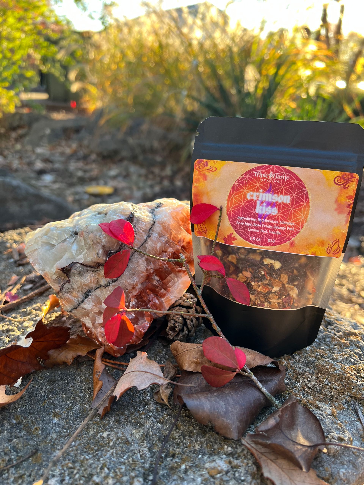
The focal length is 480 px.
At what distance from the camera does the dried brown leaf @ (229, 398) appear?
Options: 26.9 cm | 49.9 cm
26.9 cm
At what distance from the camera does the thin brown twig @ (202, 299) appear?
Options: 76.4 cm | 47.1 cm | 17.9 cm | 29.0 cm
29.0 cm
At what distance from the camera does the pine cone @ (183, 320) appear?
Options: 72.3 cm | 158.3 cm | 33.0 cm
33.0 cm
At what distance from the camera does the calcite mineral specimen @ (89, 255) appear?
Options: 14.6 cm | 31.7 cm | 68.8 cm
31.7 cm
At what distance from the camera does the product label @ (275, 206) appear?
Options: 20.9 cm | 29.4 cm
29.4 cm
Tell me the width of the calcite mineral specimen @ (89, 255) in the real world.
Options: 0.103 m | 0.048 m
0.103 m
